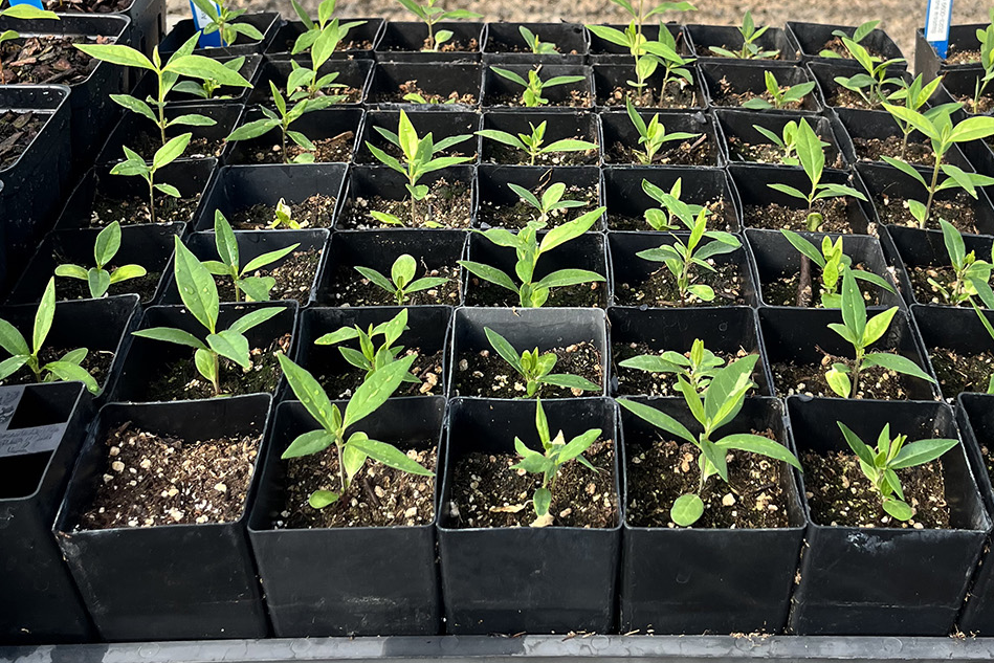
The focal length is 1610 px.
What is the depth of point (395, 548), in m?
0.641
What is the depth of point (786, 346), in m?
0.775
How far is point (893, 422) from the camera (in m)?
0.712
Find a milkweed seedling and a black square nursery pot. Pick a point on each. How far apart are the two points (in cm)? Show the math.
Milkweed seedling: at (707, 425), depth ≈ 67.0 cm
Black square nursery pot: at (169, 553), depth ≈ 63.6 cm
Difference across the image ≈ 22.0 cm
Depth difference = 67.0 - 63.6 = 3.4 cm
Total distance = √(difference across the image² + depth difference²) = √(22.0² + 3.4²) = 22.3 cm
